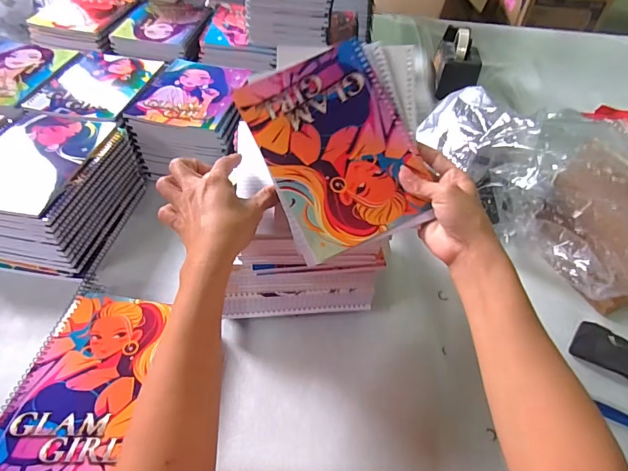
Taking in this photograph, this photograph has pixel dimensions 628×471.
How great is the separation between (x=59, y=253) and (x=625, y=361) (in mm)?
716

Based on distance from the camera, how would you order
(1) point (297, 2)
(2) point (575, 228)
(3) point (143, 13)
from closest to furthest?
(2) point (575, 228) < (1) point (297, 2) < (3) point (143, 13)

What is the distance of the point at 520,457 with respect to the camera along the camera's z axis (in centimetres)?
29.9

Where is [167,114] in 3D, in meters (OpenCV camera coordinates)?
(-0.227, -0.186, 0.628)

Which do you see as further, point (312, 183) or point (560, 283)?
point (560, 283)

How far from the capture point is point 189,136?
62.5 cm

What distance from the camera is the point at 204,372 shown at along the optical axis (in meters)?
0.305

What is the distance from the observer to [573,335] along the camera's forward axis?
52.2 centimetres

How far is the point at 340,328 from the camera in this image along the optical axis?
0.522 m

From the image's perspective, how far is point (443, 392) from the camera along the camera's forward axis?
470mm

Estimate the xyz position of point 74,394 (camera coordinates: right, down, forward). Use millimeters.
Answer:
(-243, 161, 411)

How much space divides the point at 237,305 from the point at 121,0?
31.59 inches

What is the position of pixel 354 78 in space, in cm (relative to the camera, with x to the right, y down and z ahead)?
(4.2, -16.3, 42.2)

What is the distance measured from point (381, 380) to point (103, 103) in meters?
0.588

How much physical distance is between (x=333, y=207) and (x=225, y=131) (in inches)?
11.88

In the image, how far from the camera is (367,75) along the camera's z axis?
42.2cm

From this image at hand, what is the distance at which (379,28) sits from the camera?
102.4 cm

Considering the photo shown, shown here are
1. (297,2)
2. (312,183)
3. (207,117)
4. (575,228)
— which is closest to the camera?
(312,183)

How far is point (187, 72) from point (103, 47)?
0.788 ft

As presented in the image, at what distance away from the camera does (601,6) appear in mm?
1493

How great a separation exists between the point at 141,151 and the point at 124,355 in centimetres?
34.7

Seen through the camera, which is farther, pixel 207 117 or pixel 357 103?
pixel 207 117
